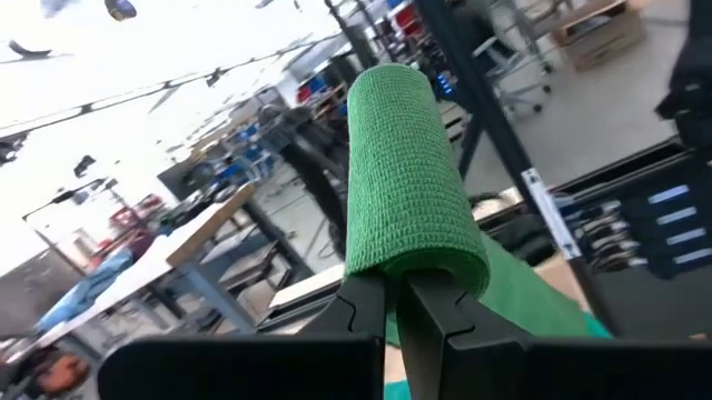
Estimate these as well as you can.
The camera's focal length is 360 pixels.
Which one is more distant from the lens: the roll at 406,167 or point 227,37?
point 227,37
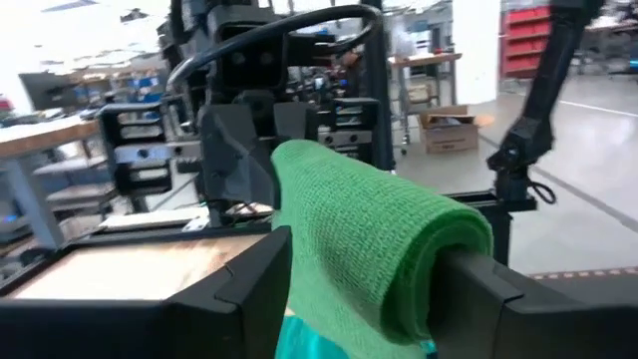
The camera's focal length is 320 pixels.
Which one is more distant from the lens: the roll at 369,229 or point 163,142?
point 163,142
